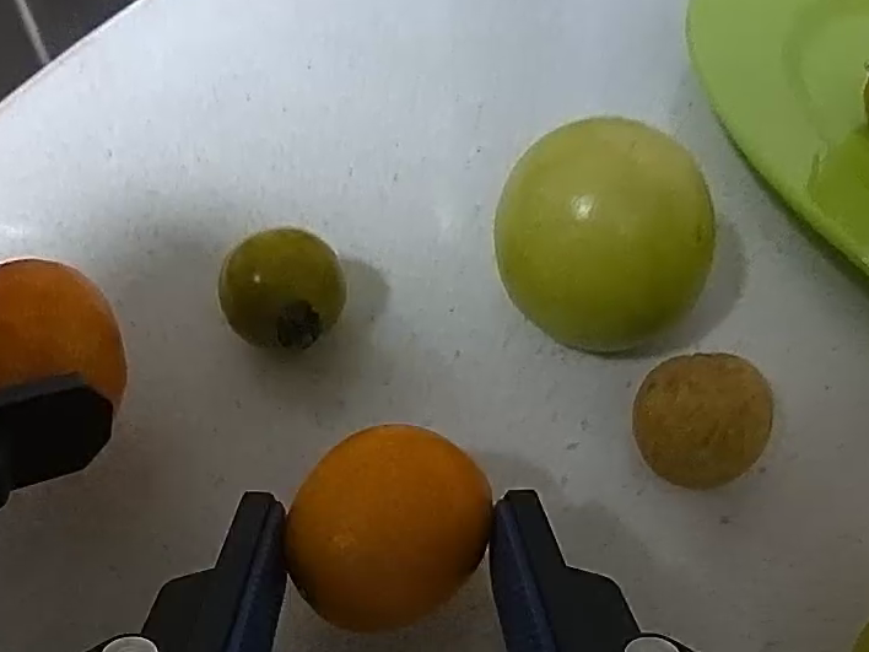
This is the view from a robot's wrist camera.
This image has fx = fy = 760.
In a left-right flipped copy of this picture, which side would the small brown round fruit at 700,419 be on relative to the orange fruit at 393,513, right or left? left
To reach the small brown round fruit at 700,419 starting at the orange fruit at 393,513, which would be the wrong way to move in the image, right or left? left
